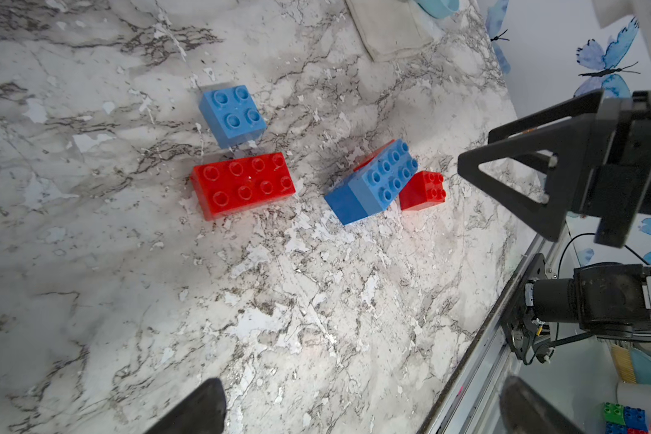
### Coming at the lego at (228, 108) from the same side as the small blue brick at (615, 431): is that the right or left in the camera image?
Right.

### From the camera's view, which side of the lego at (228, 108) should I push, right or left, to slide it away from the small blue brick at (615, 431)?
Right.

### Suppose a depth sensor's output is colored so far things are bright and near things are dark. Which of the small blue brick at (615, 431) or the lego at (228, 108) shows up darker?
The lego.

